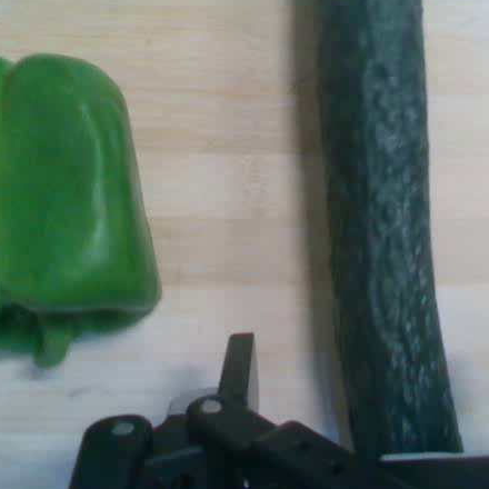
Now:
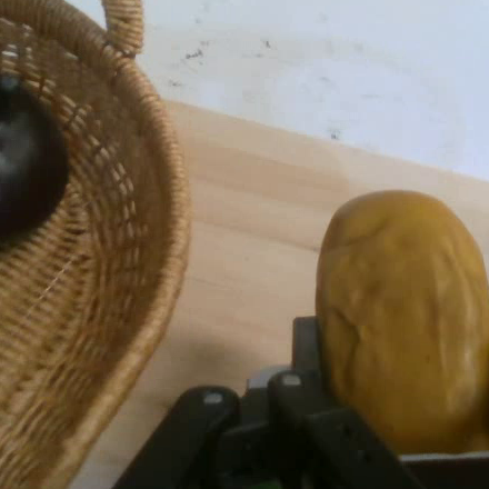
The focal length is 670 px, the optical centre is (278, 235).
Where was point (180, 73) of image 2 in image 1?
out of view
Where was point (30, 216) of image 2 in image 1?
out of view
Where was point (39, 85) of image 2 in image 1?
out of view
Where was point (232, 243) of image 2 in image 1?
out of view
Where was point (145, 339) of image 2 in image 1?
out of view
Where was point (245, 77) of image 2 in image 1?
out of view
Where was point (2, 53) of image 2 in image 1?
out of view
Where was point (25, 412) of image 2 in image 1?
out of view
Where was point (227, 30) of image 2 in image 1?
out of view
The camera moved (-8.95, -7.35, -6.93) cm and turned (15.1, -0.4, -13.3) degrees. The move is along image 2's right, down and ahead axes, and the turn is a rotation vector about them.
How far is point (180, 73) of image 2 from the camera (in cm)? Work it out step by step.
Match in image 1: out of view, so can't triangulate
Depth by eye ≈ 41.7 cm
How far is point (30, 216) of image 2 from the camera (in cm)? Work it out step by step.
Match in image 1: out of view, so can't triangulate
Depth by eye ≈ 29.1 cm
